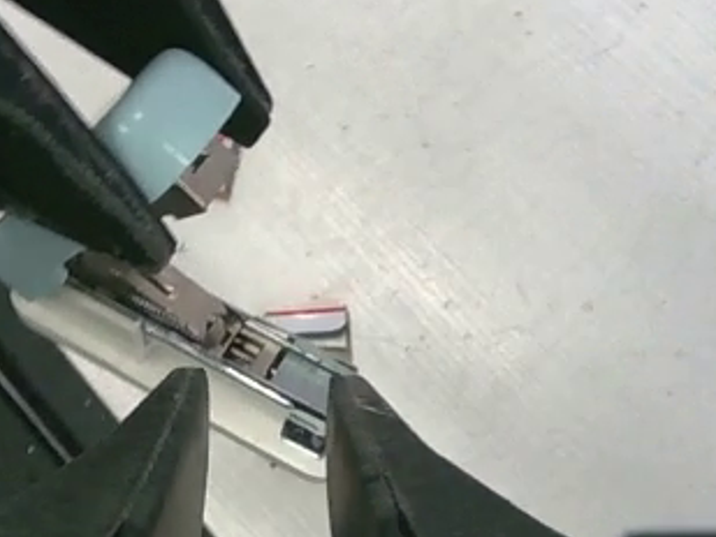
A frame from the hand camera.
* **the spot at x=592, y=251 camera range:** 42.1cm
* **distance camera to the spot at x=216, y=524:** 40.7cm
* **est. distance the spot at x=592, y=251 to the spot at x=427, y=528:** 35.5cm
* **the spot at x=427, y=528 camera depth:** 8.2cm
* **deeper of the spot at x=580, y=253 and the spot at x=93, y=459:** the spot at x=580, y=253
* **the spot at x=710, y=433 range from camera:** 40.0cm
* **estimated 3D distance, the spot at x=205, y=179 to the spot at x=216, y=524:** 26.8cm
